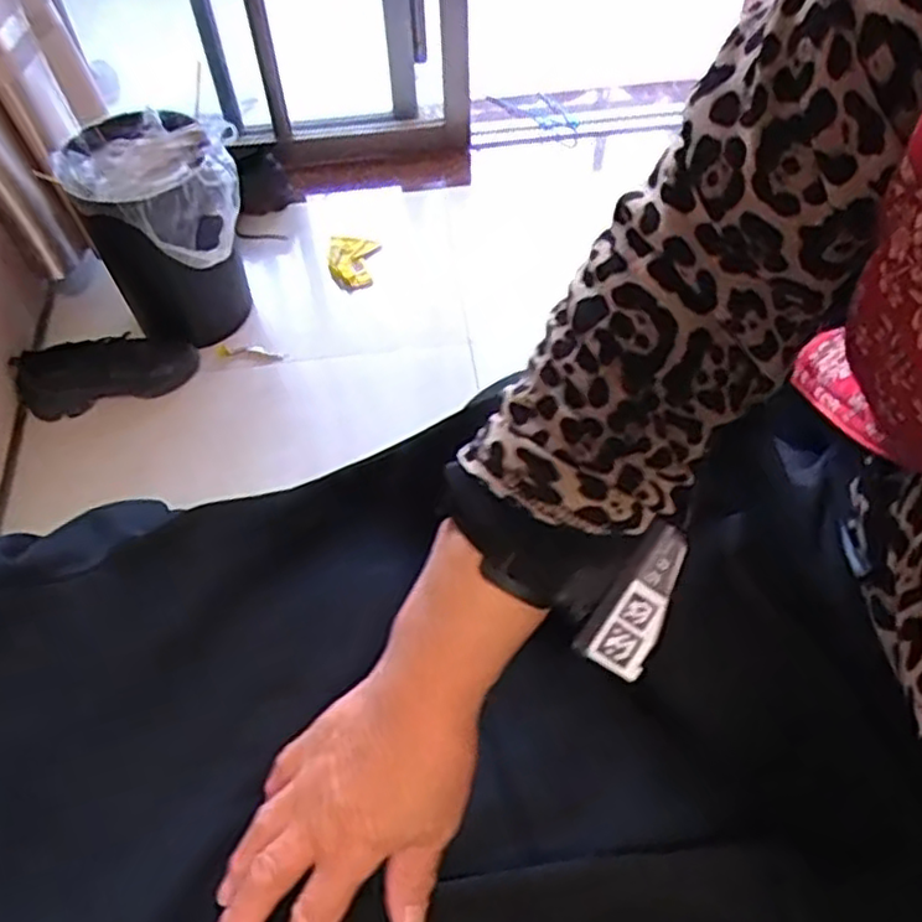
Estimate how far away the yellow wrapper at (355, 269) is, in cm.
141.4
